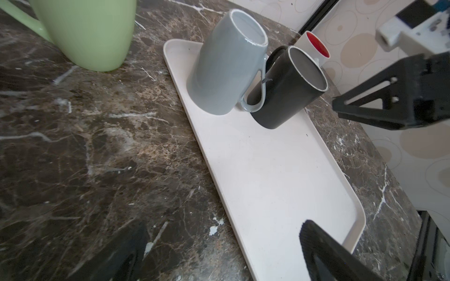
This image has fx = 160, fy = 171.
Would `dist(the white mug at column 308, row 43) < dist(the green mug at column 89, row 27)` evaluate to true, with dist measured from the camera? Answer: no
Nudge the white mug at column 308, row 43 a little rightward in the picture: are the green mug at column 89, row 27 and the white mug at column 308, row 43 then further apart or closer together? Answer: further apart
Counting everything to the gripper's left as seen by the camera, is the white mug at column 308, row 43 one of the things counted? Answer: no
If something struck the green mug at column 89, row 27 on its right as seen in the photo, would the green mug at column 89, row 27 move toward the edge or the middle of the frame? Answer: the edge
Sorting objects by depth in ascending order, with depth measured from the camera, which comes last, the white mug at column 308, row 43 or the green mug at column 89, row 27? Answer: the white mug
